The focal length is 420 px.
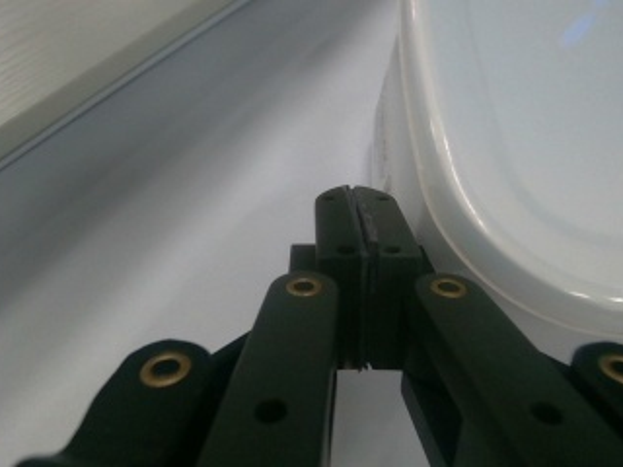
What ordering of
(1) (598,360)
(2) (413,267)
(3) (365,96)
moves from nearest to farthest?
(1) (598,360) < (2) (413,267) < (3) (365,96)

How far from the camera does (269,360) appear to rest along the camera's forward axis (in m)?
0.061

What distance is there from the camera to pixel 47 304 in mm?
122

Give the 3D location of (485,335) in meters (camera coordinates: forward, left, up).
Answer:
(0.064, -0.027, -0.016)

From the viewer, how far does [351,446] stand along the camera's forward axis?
0.362 feet

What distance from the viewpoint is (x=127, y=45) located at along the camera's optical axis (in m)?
0.154

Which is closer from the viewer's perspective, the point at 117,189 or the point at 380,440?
the point at 380,440

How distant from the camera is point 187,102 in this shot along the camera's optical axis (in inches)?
6.45

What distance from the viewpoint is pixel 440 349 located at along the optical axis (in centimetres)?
6.6

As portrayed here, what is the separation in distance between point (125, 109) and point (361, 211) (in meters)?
0.106

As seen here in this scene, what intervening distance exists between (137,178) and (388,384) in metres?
0.105

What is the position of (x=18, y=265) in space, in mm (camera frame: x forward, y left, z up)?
(127, 87, -10)

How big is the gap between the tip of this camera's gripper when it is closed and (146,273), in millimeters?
66

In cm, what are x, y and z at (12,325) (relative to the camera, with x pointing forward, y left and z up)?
(11.9, 8.3, -2.6)

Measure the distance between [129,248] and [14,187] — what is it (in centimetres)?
4.5

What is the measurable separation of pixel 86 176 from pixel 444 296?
125mm

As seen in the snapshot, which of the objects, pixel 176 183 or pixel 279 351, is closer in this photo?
pixel 279 351

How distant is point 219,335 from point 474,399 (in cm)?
8.2

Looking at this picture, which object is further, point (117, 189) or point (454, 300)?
point (117, 189)

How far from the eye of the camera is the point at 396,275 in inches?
3.37

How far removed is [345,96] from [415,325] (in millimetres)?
121

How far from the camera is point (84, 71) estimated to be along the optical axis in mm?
147

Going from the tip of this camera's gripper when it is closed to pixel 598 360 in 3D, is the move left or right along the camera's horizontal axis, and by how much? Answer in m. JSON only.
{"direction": "right", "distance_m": 0.030}

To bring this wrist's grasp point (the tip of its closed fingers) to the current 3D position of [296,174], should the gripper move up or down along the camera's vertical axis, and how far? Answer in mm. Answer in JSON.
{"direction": "up", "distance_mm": 23}

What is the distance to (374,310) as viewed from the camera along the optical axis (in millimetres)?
87

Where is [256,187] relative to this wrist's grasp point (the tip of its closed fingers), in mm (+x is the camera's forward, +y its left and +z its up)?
(36, 32, 18)

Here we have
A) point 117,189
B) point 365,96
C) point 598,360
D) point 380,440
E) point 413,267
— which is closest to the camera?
point 598,360
